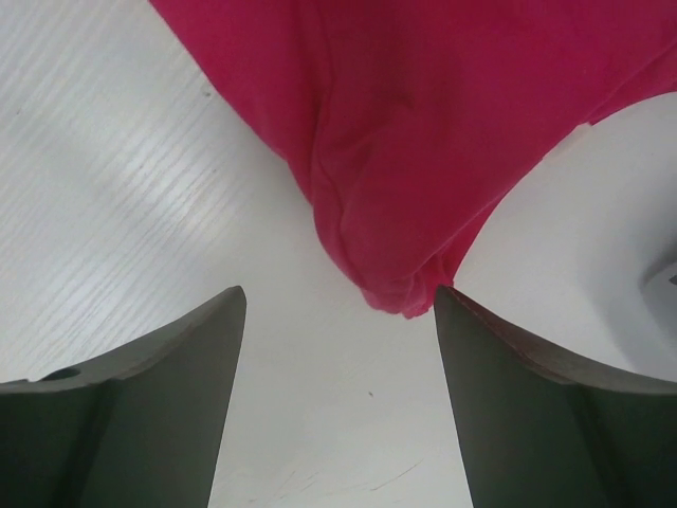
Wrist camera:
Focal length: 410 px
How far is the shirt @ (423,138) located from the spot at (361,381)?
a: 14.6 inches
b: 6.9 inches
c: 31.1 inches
b
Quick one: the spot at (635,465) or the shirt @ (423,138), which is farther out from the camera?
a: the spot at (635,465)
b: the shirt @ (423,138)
b
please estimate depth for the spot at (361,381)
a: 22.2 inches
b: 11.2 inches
b
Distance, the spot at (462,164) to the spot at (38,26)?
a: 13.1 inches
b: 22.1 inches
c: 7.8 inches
c
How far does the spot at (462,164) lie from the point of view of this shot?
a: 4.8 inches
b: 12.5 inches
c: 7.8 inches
c
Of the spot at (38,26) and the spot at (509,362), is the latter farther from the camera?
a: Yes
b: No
b
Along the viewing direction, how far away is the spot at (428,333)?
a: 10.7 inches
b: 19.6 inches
a
